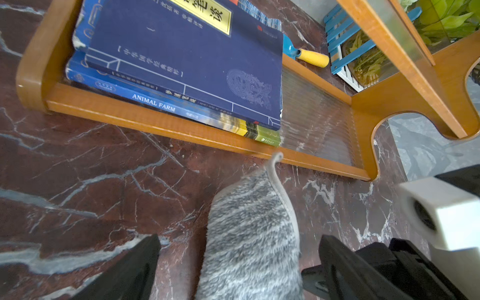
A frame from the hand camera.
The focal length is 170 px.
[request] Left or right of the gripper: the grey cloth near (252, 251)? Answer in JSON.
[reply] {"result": "right"}
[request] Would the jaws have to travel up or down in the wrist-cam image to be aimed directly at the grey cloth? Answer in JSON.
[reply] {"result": "down"}
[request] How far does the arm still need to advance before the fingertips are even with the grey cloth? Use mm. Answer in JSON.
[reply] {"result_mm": 24}
